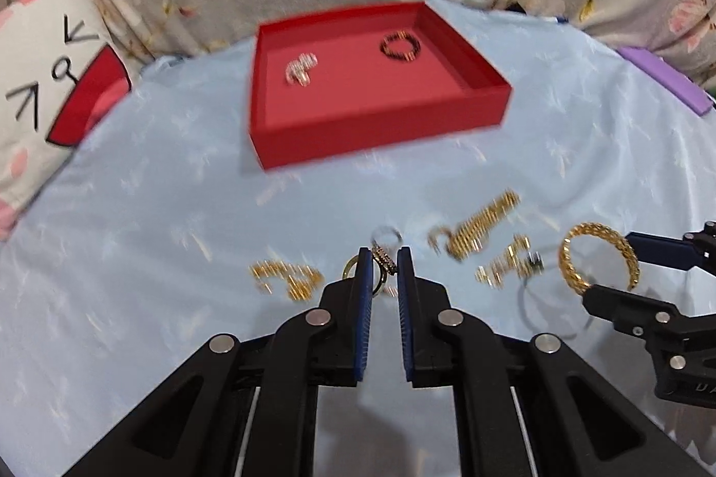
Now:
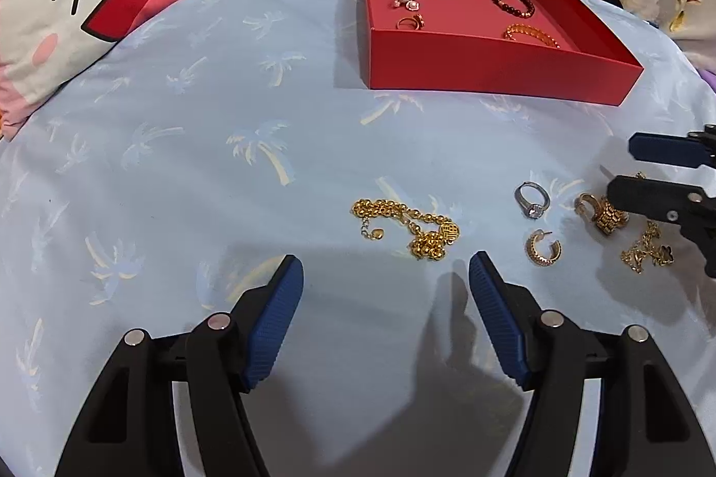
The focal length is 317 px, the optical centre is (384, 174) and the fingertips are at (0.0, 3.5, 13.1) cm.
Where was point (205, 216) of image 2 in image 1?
[161, 289]
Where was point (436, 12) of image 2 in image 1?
[326, 80]
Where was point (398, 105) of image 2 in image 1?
[284, 184]
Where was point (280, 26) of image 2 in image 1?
[199, 121]
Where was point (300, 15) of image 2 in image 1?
[213, 107]
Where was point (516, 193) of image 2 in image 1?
[372, 238]
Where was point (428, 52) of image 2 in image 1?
[305, 136]
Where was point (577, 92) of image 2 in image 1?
[452, 126]
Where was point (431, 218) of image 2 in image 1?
[302, 271]
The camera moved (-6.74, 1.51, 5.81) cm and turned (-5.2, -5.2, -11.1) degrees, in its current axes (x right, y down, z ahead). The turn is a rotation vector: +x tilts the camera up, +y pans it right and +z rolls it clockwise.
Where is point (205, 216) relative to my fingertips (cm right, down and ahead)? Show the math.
Match in image 1: (161, 289)
Lens distortion: too large to triangulate
Depth: about 13.9 cm
Right of the camera: about -8.9 cm
Down from the camera: about 2.1 cm
Offset = (right, down, depth) - fingertips = (-8.9, 2.1, 13.9) - (0.0, 3.5, 13.1) = (-8.9, -1.4, 0.8) cm
Between the fingers? no
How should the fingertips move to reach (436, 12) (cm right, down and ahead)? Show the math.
Match in image 1: (326, 80)
Lens distortion: too large to triangulate
Depth: about 29.7 cm
Right of the camera: about 5.5 cm
Down from the camera: about -16.9 cm
Offset = (right, down, depth) - fingertips = (5.5, -16.9, 29.7) - (0.0, 3.5, 13.1) = (5.5, -20.4, 16.6) cm
Between the fingers? no
